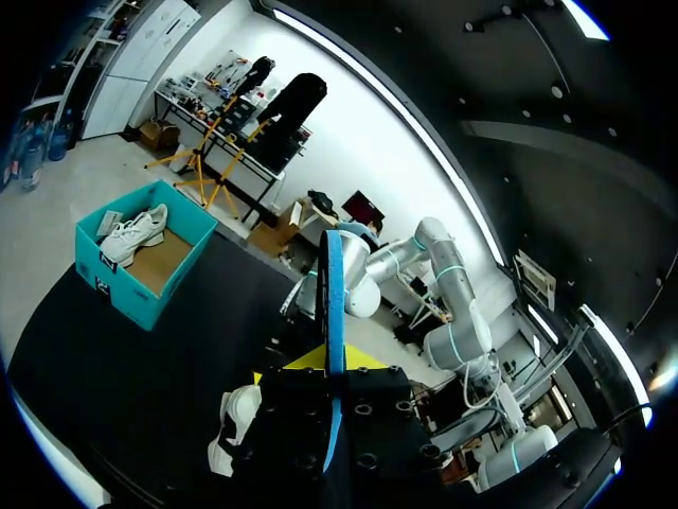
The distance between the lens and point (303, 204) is 10.4 feet.
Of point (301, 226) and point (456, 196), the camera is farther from point (456, 196).
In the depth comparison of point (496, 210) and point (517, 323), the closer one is point (496, 210).
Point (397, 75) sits 6.7 feet from the camera.
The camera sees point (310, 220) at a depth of 9.2 feet.
